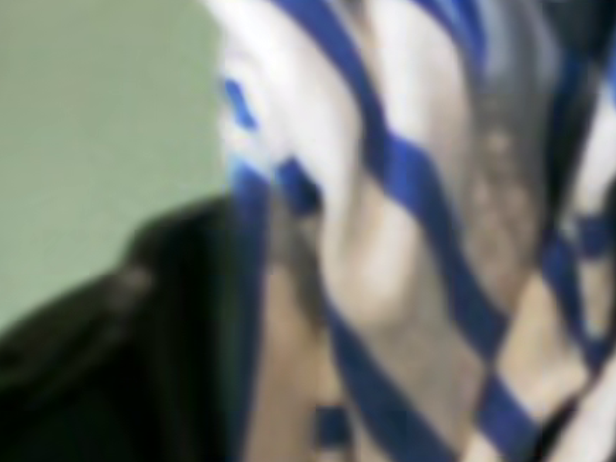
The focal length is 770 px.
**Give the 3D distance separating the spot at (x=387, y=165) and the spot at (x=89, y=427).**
1.6 inches

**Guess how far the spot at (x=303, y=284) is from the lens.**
3.7 inches

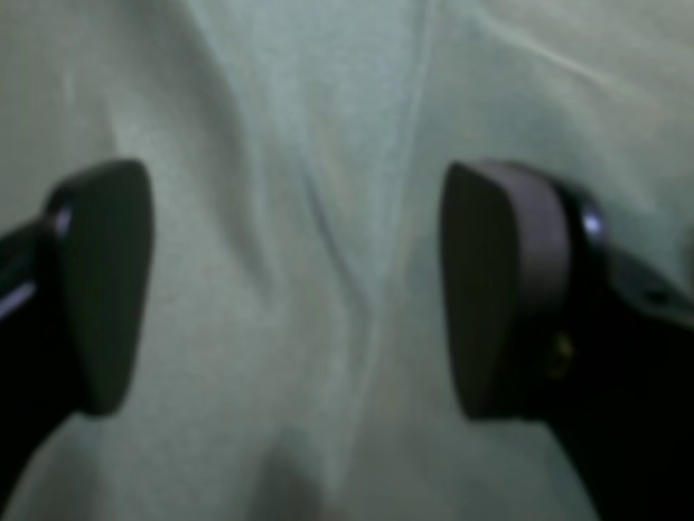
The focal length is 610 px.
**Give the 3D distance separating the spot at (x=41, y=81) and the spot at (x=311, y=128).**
3.5 inches

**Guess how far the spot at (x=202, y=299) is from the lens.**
7.5 inches

